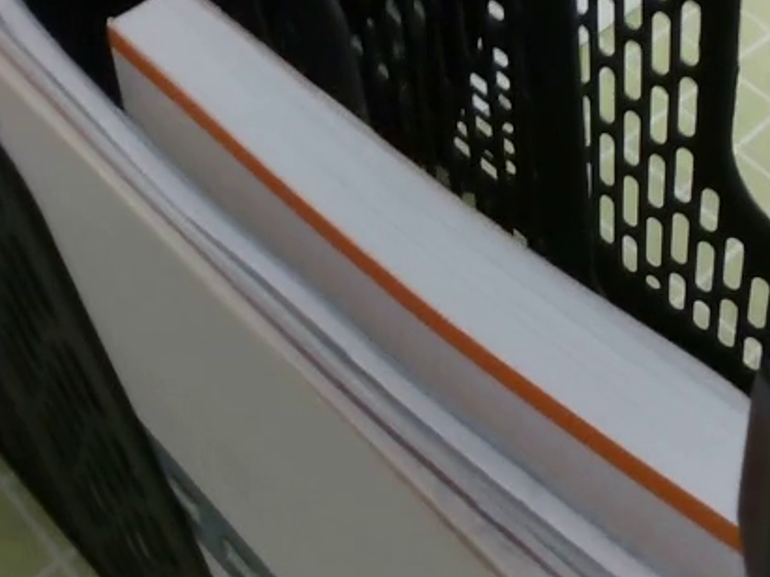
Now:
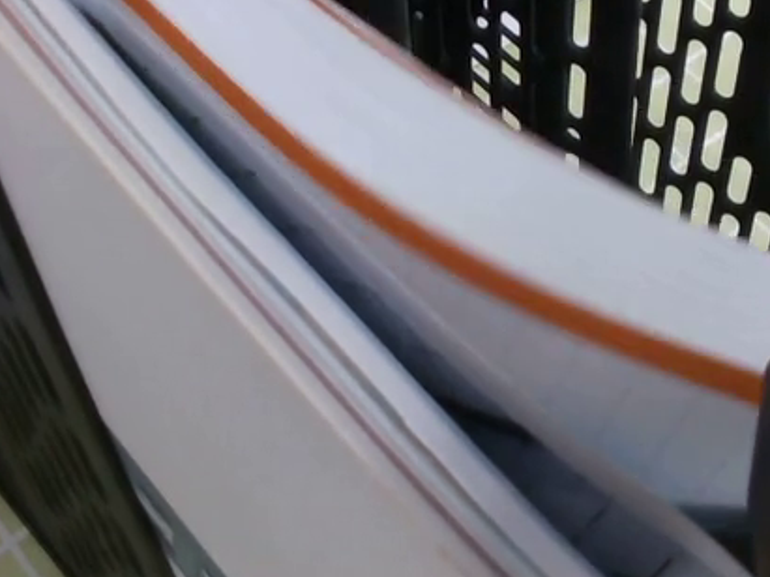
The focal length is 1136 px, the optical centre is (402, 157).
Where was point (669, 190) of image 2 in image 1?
[650, 221]
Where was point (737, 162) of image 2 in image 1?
[705, 193]
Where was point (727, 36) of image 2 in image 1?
[684, 82]
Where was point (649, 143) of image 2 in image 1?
[628, 179]
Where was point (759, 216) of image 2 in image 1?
[730, 242]
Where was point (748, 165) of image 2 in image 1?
[716, 196]
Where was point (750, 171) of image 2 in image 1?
[718, 201]
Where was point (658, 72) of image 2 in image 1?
[629, 115]
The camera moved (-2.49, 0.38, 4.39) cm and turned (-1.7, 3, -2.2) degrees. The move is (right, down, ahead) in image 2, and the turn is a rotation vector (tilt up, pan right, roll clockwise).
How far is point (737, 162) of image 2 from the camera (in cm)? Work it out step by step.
Same point in image 1: (705, 193)
Lens distortion: small
Corrected for the turn = (705, 193) rotated by (1.7, -3, 2.2) degrees = (641, 169)
Shift in x = 641 - 737 = -96 px
Pixels from centre = 641 - 402 = 239 px
Depth = (focal length * move right - pixels from centre * move ahead) / shift = (1136 * (-2.49) - 239 * 4.39) / (-96) = (-2828.64 - 1049.21) / (-96) = -3877.85 / (-96) = 40.4 cm
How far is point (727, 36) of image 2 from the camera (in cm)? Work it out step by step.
Same point in image 1: (684, 82)
Lens distortion: small
Corrected for the turn = (684, 82) rotated by (1.7, -3, 2.2) degrees = (625, 59)
Shift in x = 625 - 727 = -102 px
Pixels from centre = 625 - 402 = 223 px
Depth = (focal length * move right - pixels from centre * move ahead) / shift = (1136 * (-2.49) - 223 * 4.39) / (-102) = (-2828.64 - 978.97) / (-102) = -3807.61 / (-102) = 37.3 cm
